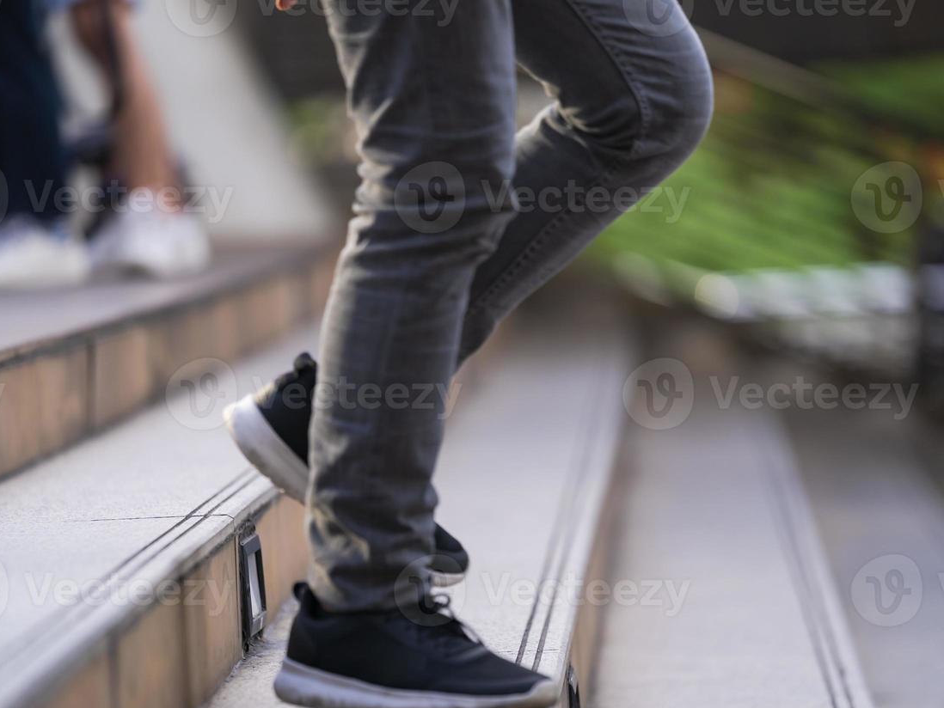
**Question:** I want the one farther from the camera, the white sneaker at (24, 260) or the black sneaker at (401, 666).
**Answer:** white sneaker

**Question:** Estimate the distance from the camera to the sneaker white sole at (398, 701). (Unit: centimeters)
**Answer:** 192

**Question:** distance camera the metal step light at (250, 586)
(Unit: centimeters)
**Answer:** 219

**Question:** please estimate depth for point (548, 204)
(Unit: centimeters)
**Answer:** 207

